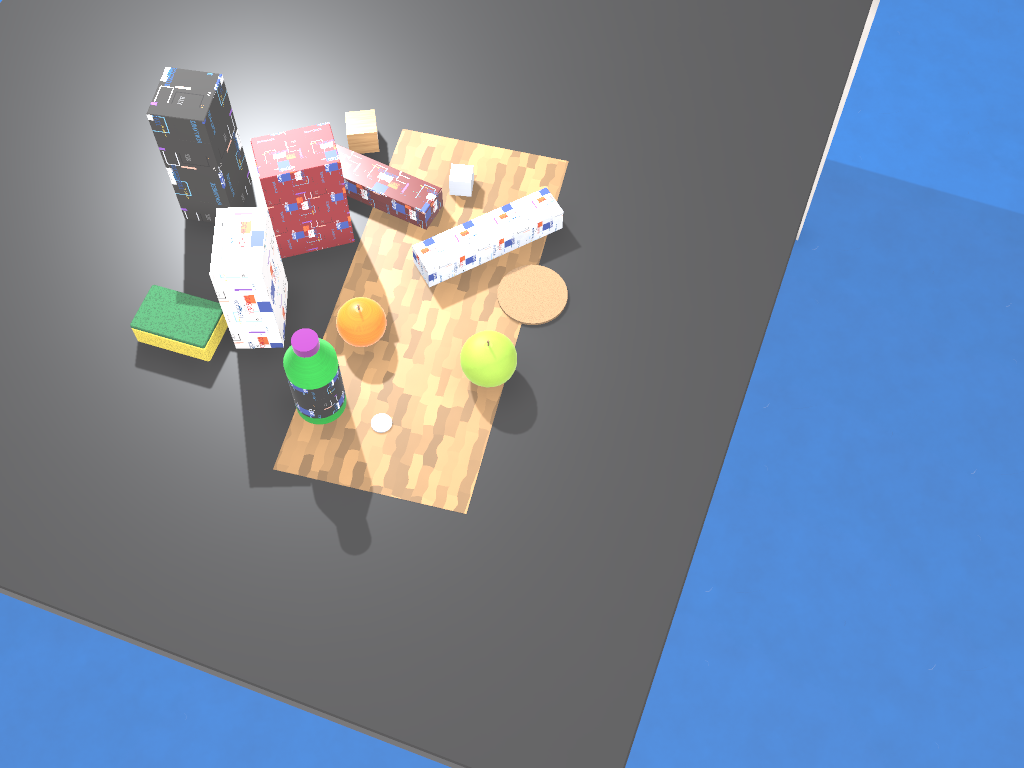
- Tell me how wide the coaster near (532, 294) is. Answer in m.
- roughly 0.09m
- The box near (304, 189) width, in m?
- roughly 0.09m
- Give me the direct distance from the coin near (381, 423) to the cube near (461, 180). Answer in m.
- roughly 0.35m
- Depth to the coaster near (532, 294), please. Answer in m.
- roughly 1.55m
